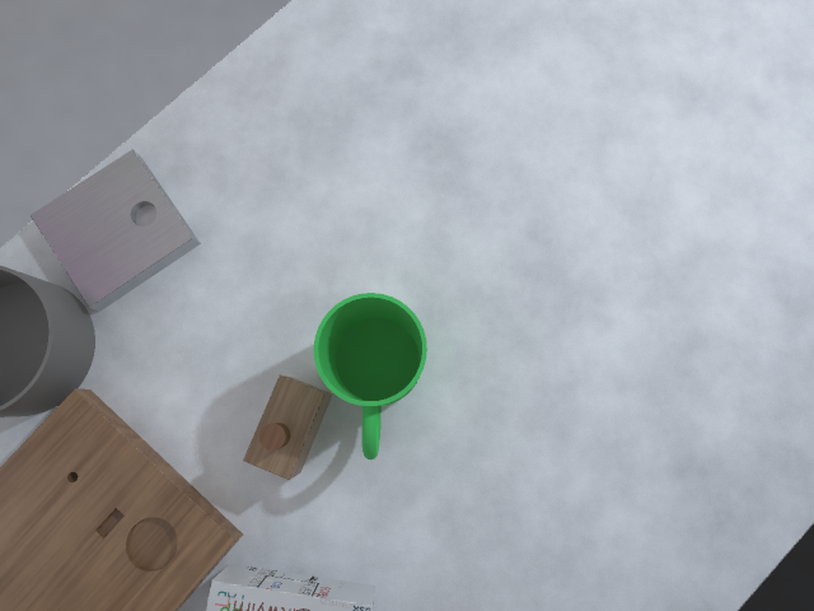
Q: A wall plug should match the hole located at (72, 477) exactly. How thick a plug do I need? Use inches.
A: 0.3
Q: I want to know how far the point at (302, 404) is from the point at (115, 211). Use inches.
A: 8.9
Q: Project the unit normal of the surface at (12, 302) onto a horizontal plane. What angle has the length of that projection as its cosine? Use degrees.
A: 90
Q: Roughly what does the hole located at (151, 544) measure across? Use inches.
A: 1.5
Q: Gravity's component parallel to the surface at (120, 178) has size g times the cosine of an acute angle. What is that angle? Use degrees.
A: 90
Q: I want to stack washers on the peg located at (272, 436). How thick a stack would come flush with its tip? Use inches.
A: 0.7
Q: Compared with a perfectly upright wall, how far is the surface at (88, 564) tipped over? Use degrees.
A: 90
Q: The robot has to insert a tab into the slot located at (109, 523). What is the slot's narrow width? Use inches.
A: 0.4
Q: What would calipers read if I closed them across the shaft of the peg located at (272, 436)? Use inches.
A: 0.7
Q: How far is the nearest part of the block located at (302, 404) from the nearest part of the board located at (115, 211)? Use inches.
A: 5.4
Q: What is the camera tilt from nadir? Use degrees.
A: 10
